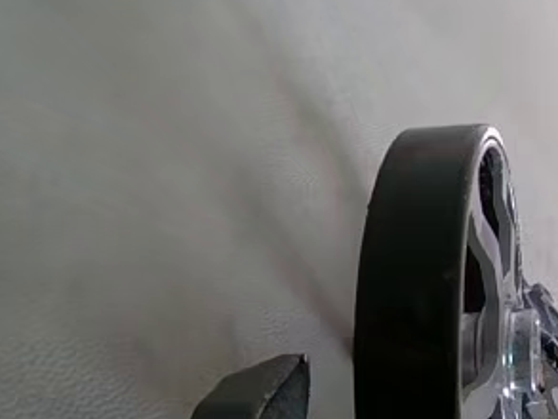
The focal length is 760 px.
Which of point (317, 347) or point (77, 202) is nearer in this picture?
point (77, 202)

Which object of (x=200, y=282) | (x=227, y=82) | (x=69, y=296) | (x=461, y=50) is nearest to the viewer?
(x=69, y=296)

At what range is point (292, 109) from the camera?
0.166m

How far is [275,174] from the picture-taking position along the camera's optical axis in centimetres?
15.1

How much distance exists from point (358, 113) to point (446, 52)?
8.9 cm

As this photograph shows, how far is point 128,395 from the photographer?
0.335 feet

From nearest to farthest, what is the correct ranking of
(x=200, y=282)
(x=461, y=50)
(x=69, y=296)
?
(x=69, y=296), (x=200, y=282), (x=461, y=50)

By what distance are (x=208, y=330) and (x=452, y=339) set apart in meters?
0.040

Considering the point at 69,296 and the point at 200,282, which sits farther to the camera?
the point at 200,282

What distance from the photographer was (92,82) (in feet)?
0.401

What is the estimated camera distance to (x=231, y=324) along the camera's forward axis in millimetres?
124

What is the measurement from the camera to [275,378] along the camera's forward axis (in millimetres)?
107

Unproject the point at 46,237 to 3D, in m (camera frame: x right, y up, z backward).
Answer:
(-0.030, -0.004, -0.104)

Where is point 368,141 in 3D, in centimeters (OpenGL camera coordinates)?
(2.3, 1.7, -19.1)

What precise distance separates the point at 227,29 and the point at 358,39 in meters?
0.061

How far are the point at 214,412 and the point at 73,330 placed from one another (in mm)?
21

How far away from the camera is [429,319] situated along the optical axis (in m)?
0.102

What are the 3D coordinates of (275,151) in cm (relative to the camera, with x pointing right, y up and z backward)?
(0.0, 1.1, -15.5)

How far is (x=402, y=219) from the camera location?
11.6cm

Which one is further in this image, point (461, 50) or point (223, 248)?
point (461, 50)

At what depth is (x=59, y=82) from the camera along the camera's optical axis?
11.7 centimetres
